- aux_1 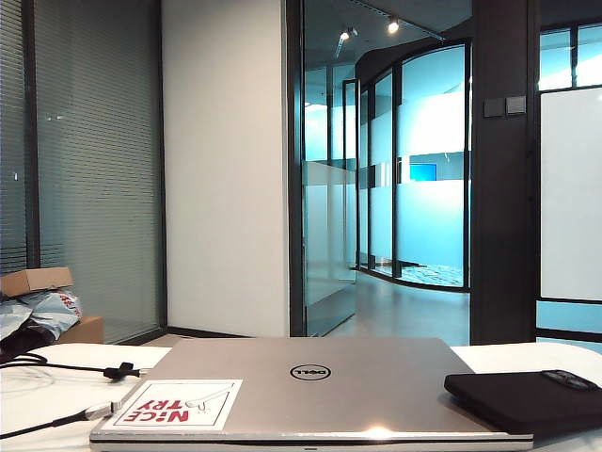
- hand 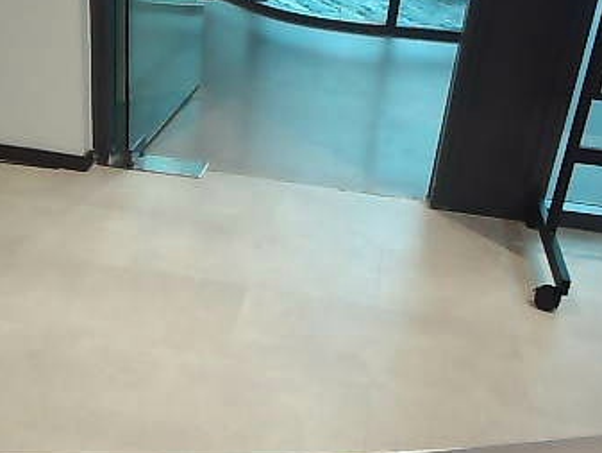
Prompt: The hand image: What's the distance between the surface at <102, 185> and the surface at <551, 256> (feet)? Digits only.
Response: 4

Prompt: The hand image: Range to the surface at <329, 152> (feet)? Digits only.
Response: 10

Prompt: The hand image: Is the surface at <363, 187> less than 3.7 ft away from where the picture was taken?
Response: nope

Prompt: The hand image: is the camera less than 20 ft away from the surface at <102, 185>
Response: yep

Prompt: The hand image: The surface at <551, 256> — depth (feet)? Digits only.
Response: 7

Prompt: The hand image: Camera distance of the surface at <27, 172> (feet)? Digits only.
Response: 8

